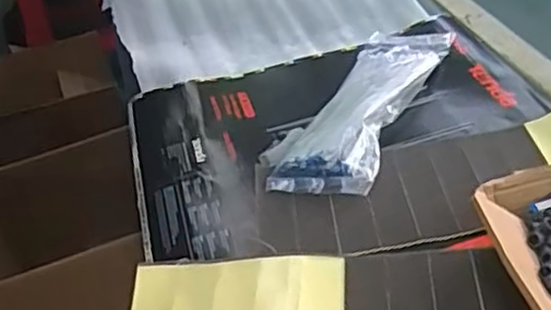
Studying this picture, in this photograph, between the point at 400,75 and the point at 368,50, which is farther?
the point at 368,50

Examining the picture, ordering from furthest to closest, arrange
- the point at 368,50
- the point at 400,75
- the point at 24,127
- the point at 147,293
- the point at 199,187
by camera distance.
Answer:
the point at 24,127 → the point at 368,50 → the point at 400,75 → the point at 199,187 → the point at 147,293

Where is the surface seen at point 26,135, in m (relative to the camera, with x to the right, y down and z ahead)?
(-0.551, -0.046, 1.654)

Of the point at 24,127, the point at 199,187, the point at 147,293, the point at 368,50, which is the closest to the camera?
the point at 147,293

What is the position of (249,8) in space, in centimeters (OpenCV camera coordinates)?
(-3.2, -18.6, 89.0)

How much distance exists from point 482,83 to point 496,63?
0.049 metres

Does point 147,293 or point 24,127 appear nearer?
point 147,293

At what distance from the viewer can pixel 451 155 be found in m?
0.584

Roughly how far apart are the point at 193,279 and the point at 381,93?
0.820 feet

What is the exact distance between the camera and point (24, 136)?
1654mm

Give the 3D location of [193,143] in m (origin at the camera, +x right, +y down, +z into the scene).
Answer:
(-0.073, -0.011, 0.659)

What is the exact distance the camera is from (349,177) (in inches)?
22.40

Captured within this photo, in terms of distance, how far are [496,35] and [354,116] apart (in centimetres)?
25.3

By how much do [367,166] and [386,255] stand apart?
3.78 inches

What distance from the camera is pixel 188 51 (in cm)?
83.0

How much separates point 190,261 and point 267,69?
0.303 metres

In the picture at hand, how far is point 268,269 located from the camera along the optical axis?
50.8cm

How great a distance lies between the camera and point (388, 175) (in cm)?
57.2

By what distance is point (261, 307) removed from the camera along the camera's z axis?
1.609 ft

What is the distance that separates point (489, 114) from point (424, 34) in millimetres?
168

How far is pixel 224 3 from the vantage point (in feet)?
3.057

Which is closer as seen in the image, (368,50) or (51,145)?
(368,50)

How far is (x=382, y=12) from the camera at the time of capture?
2.678 ft
